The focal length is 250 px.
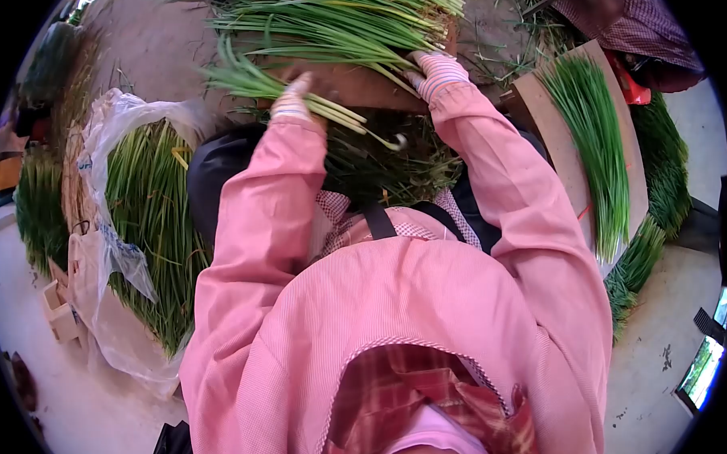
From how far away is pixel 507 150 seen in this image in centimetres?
25.1

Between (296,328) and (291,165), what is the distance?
6.91 inches

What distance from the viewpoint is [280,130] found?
26.4 centimetres

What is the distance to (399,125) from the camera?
587 millimetres

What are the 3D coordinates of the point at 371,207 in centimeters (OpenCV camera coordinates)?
(1.2, -3.1, 38.2)

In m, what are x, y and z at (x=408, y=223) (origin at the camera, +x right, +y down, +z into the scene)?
(0.064, -0.006, 0.345)

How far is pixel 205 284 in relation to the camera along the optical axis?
230 millimetres

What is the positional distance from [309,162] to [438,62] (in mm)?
241

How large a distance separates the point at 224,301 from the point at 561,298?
12.95 inches

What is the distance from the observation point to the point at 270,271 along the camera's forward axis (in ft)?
0.812

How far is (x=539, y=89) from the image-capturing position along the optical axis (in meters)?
0.320

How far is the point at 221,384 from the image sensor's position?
13.2cm

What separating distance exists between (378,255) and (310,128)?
0.568 feet

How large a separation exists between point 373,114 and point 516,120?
1.134 feet

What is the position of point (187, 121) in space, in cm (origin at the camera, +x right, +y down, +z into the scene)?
(-32.2, -19.6, 33.6)

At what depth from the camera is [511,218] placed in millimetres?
229

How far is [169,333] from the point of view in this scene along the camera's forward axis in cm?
43.3

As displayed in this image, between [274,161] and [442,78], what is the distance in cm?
25.1
